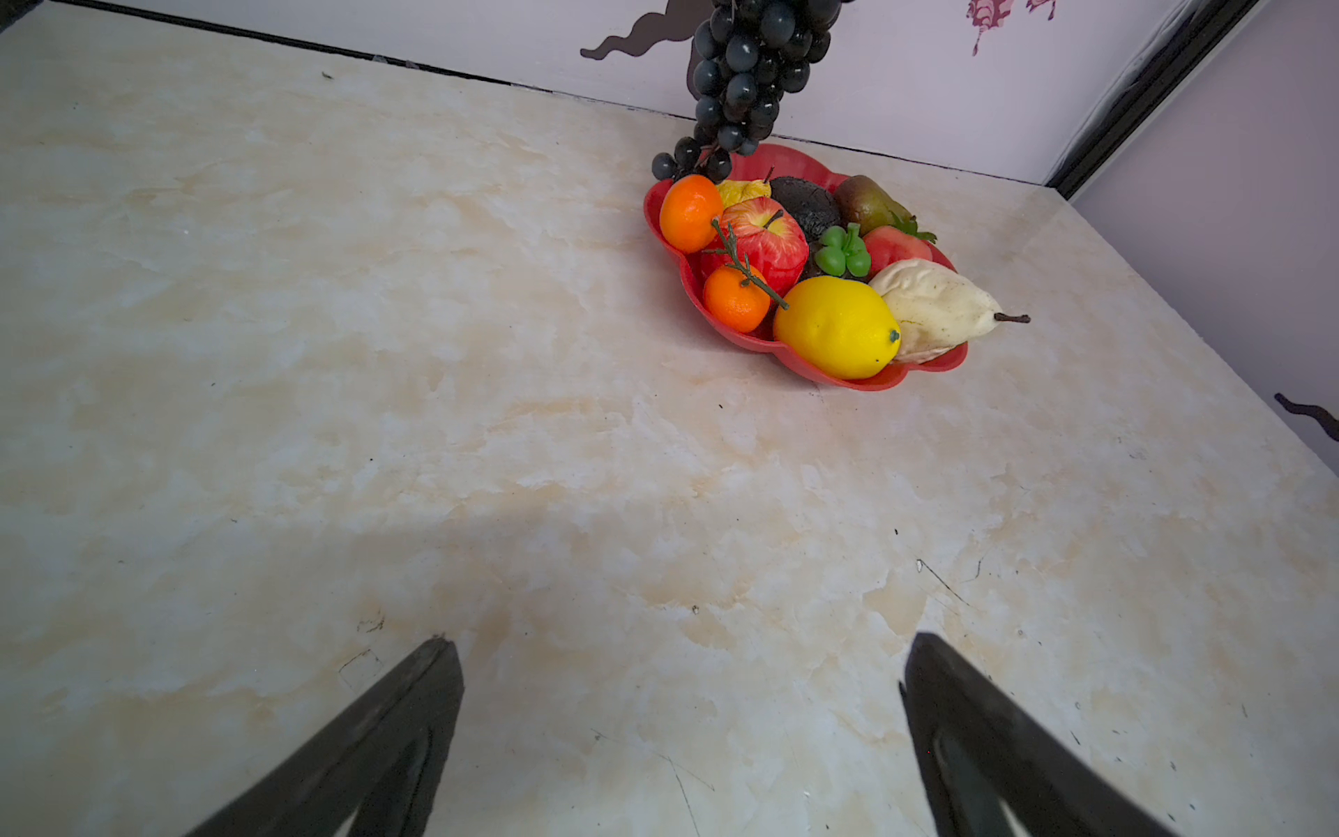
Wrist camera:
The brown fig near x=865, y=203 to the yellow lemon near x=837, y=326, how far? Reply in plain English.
Around 162 mm, point to point.

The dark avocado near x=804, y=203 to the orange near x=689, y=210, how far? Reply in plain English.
Around 135 mm, point to point.

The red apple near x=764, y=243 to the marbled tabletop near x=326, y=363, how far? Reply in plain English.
Around 263 mm, point to point.

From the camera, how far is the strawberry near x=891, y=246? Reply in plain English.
358 mm or so.

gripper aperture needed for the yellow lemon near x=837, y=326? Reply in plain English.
Around 72 mm, I'd say.

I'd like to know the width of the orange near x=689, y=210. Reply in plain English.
Something like 32 mm.

